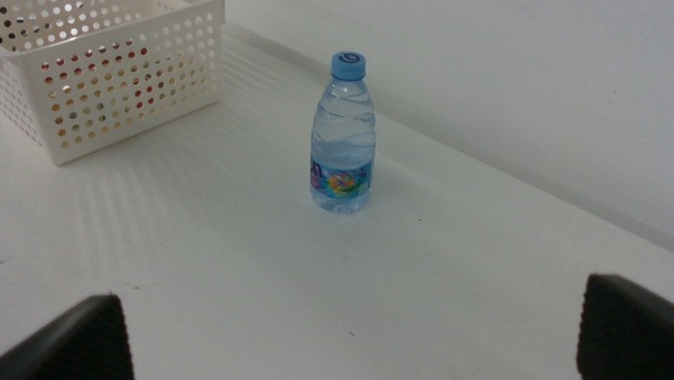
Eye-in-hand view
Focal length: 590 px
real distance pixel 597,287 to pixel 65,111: 62.5 cm.
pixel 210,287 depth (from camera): 52.5 cm.
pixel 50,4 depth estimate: 73.5 cm.
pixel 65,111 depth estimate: 62.9 cm.
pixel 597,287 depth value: 11.6 cm.
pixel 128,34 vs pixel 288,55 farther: Pixel 288,55.
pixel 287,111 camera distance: 77.2 cm.
